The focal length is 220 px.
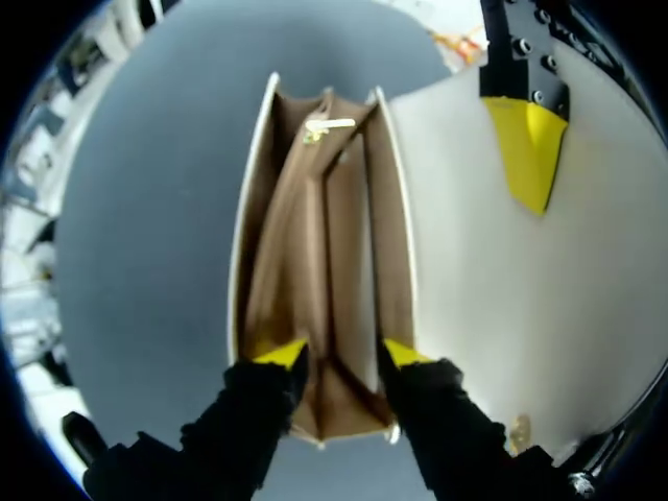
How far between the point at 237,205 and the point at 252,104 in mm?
123

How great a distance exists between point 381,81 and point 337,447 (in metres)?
0.50

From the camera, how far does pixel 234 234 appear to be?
0.18m

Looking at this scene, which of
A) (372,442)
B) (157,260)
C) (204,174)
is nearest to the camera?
(157,260)

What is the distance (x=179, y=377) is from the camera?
0.15 m

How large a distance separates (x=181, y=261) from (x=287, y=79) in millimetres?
242

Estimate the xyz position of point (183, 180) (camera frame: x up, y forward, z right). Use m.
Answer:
(0.076, 0.162, -0.153)

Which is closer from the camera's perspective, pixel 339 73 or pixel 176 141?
pixel 176 141

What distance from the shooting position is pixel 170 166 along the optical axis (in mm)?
156

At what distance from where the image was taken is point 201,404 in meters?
0.15

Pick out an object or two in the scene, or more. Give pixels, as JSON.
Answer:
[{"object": "brown inner divider", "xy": [349, 261]}]

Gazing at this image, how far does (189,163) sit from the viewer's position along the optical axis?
0.538 feet

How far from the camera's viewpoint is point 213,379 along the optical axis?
0.525 ft

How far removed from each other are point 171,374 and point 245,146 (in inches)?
9.31

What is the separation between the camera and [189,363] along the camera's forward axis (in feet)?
0.50

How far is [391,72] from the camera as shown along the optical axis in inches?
10.45

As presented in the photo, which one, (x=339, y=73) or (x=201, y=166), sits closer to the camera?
(x=201, y=166)

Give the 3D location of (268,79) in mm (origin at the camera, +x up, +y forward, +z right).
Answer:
(221, 195, -92)
